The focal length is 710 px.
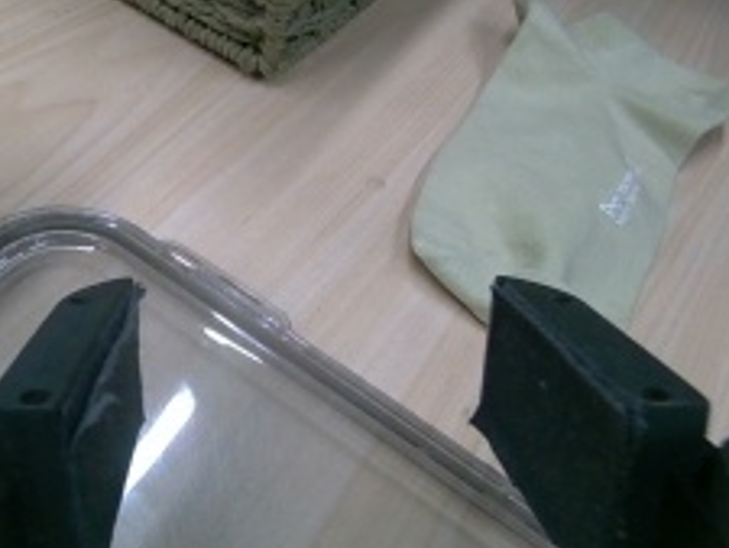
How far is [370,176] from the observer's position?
0.753 feet

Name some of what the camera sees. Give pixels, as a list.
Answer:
- clear plastic tray (322, 494)

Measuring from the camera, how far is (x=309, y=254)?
203mm

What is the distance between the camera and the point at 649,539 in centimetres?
7.9

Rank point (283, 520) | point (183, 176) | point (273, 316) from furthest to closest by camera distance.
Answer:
point (183, 176)
point (273, 316)
point (283, 520)

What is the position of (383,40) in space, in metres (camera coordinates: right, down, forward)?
(0.006, -0.090, 0.276)

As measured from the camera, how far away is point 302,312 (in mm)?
190

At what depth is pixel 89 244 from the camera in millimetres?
178

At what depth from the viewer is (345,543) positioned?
0.155 metres

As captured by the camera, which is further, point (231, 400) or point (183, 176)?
point (183, 176)

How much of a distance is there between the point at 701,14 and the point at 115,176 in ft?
0.967

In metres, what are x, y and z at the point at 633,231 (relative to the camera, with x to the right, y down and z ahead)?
(0.087, -0.014, 0.249)

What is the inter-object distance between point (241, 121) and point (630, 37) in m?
0.188

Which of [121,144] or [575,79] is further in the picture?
[575,79]

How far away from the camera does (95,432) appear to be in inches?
2.92

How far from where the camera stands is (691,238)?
0.258m

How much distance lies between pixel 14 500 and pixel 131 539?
0.082m

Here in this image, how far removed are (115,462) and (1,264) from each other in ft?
0.351
